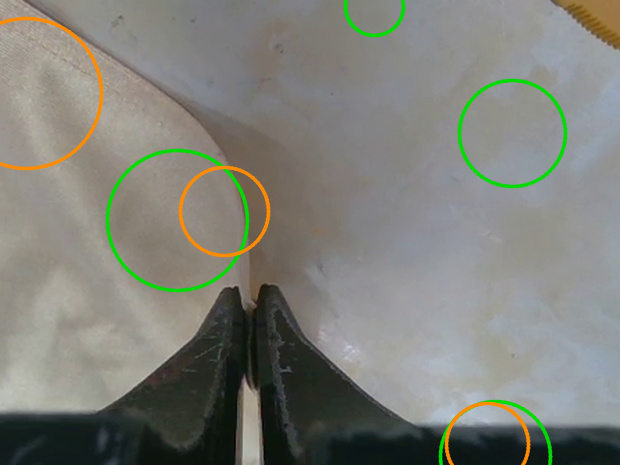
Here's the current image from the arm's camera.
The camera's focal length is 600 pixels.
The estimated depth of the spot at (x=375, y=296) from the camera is 0.158 m.
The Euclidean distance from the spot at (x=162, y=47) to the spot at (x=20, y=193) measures 0.059 m.
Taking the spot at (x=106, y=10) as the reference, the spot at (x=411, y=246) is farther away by 0.020 m.
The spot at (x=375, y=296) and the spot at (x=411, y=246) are 0.017 m apart.
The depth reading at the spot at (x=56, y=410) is 0.197 m.
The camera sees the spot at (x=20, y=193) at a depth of 0.156 m.
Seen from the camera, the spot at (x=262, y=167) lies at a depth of 0.144 m.
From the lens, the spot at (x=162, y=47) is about 0.133 m away.
